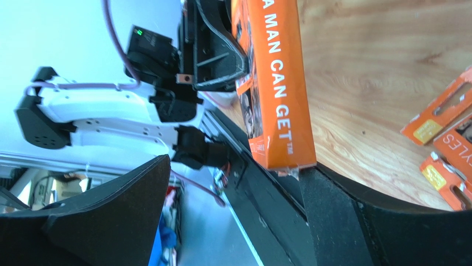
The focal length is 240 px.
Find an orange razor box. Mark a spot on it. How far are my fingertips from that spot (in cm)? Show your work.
Where the fingertips would meet: pixel (231, 159), depth ≈ 14.9 cm
Orange razor box: pixel (453, 187), depth ≈ 20.0 cm
Forward = object depth − fingertip depth = 20.0 − 14.9 = 5.1 cm
Right of the fingertips ≈ 18.8 cm
Down from the fingertips ≈ 3.0 cm
Straight-line distance = √(forward² + right² + down²) = √(5.1² + 18.8² + 3.0²) = 19.7 cm
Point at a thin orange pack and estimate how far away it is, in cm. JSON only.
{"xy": [271, 91], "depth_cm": 12.3}
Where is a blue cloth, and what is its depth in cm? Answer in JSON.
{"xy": [166, 236], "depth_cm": 79.7}
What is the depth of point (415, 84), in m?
0.251
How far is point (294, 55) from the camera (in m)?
0.121
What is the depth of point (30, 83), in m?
0.379
